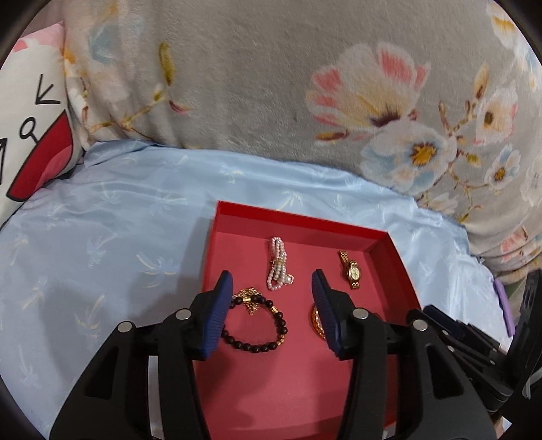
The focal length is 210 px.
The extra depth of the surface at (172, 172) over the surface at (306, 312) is seven centimetres.
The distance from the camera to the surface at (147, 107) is twenty-seven centimetres.
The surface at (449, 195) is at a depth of thirty-nine centimetres.
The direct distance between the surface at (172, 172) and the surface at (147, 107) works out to fourteen centimetres.
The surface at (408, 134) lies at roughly twenty-nine centimetres from the camera.
